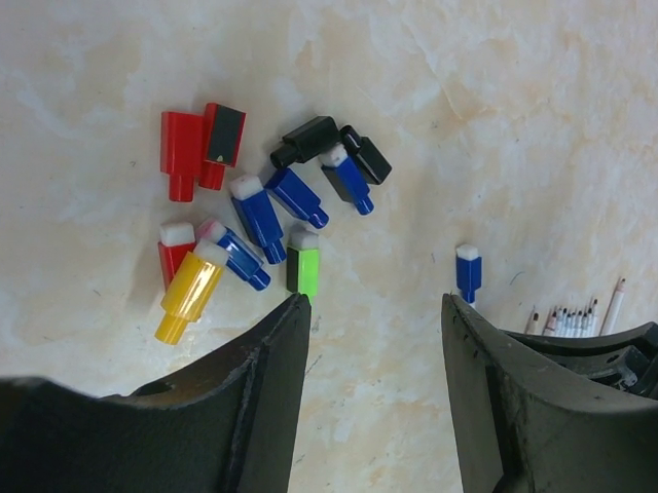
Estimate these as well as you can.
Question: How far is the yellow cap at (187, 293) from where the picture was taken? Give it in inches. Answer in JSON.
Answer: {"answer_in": 6.9}

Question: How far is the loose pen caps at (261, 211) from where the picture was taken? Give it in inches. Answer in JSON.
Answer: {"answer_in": 7.8}

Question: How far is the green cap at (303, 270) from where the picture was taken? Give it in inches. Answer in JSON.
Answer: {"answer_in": 8.4}

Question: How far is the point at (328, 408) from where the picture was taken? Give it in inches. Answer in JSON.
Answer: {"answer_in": 10.2}

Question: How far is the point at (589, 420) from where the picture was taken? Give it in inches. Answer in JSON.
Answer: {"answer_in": 1.8}

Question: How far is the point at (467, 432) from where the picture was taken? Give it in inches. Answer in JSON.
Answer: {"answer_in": 4.1}

